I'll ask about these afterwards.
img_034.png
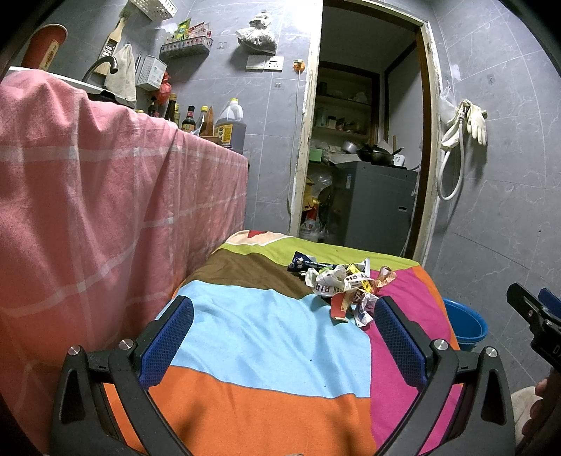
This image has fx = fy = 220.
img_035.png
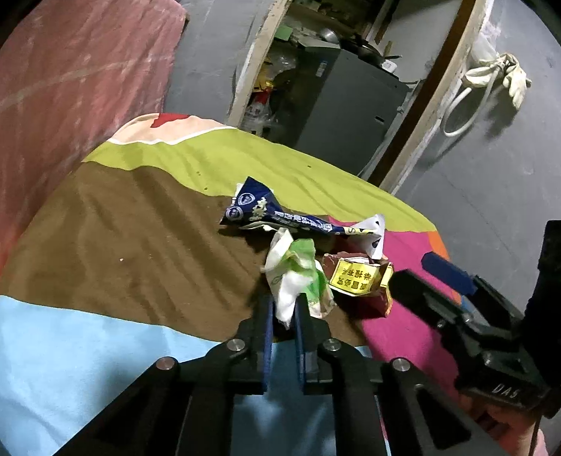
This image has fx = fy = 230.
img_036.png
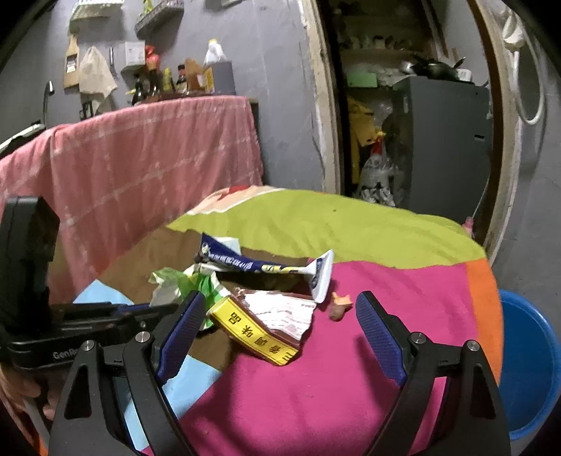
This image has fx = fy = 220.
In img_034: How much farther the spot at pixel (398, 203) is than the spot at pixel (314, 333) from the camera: 104.9 cm.
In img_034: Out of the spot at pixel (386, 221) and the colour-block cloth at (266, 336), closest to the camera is the colour-block cloth at (266, 336).
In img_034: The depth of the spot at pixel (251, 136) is 86.0 cm.
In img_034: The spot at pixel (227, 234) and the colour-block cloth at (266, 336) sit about 44.0 cm from each other.
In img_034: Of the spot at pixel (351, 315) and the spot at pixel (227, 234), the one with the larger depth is the spot at pixel (227, 234).
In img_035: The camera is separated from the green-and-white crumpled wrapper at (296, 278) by 11.4 cm.
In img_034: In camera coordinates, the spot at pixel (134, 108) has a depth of 64.6 cm.
